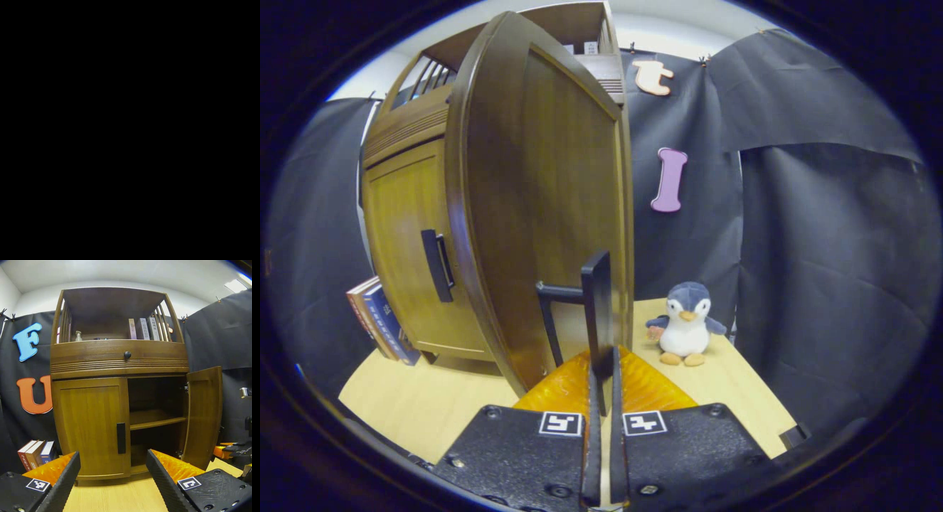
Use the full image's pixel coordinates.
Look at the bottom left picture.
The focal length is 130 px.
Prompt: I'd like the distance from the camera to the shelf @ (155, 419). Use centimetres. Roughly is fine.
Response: I'd estimate 58 cm.

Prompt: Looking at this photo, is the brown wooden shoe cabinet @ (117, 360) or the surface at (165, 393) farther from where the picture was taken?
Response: Looks like the surface at (165, 393).

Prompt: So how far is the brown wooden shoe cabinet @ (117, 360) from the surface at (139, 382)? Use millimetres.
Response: approx 438 mm

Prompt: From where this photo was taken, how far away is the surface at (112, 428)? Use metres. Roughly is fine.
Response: Depth: 0.47 m.

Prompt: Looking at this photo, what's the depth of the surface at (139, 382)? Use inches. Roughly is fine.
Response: I'd estimate 35 in.

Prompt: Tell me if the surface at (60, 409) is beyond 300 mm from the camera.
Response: Yes.

